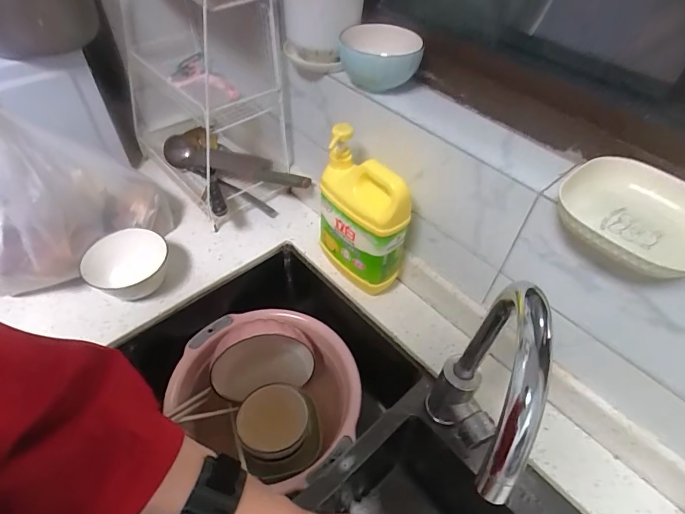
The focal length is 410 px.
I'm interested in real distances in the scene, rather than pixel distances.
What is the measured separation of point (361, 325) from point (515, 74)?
49.3 centimetres

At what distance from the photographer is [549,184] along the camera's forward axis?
17.93 inches

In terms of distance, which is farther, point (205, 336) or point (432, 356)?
point (205, 336)

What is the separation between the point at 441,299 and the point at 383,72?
0.346 metres

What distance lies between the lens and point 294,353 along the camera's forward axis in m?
0.760

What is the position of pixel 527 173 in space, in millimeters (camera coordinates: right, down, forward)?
(204, -92, 452)

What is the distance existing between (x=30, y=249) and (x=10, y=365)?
390 millimetres

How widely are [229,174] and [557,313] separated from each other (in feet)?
2.116

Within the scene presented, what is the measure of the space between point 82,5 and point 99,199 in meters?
0.325

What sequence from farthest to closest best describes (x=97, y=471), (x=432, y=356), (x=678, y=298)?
(x=432, y=356), (x=678, y=298), (x=97, y=471)

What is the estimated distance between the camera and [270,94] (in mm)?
688

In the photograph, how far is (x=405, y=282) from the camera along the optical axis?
27.38 inches

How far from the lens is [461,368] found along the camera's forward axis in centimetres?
49.3

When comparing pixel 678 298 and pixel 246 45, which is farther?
pixel 246 45

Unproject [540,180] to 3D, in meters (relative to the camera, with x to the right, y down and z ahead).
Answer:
(0.219, -0.085, 0.453)

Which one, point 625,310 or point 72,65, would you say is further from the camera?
point 72,65

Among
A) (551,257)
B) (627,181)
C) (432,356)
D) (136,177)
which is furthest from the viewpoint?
(136,177)

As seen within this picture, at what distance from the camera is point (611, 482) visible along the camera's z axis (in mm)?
511

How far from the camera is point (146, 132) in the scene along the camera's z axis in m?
0.910

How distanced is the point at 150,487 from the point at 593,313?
1.558 ft

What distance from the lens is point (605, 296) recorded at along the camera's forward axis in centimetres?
44.7

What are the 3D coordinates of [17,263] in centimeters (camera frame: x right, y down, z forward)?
(-46.9, 1.0, 59.1)

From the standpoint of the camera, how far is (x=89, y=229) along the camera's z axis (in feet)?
2.103
